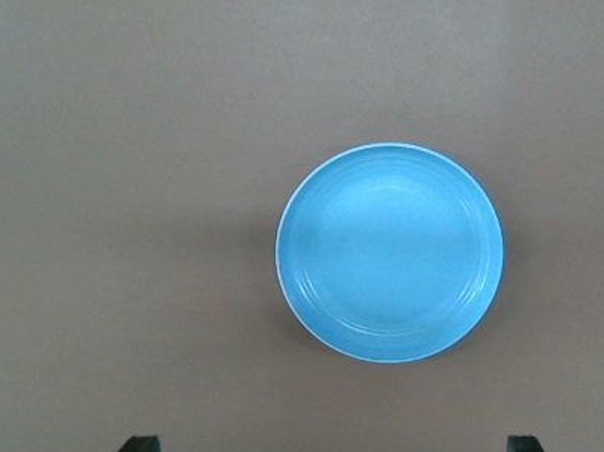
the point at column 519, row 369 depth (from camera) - 53.3 centimeters
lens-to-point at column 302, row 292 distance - 52.7 centimeters
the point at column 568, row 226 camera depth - 50.4 centimeters
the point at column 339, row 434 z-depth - 56.5 centimeters
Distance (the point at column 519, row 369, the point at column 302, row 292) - 21.9 centimeters
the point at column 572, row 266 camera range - 51.0 centimeters
